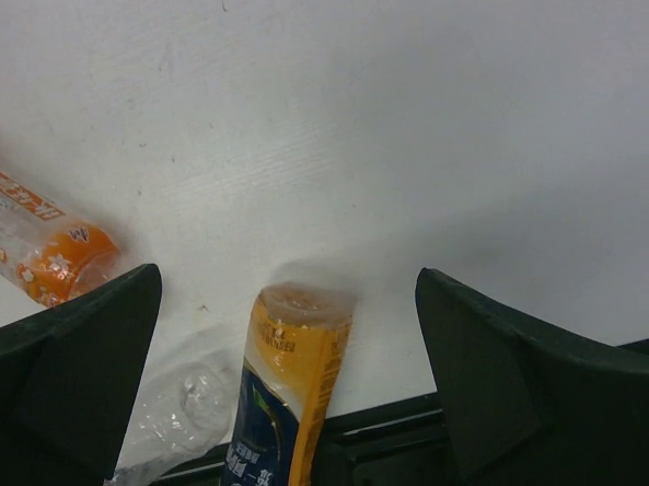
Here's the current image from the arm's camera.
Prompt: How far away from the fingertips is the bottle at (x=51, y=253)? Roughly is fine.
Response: My estimate: 21 cm.

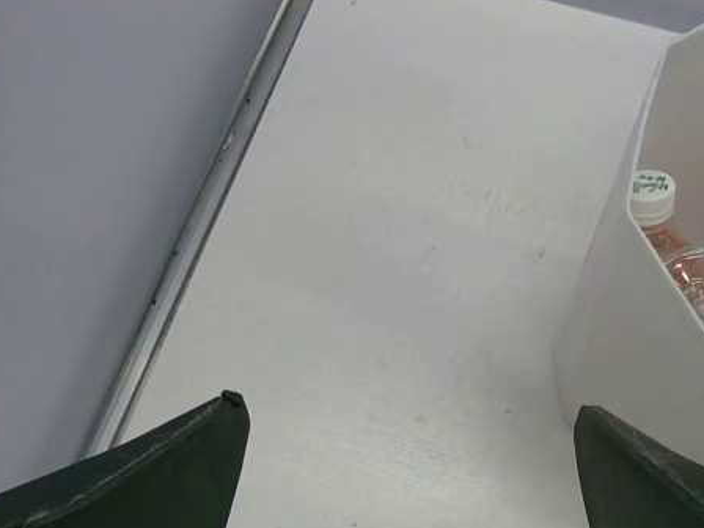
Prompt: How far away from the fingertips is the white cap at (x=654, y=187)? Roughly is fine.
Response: My estimate: 22 cm.

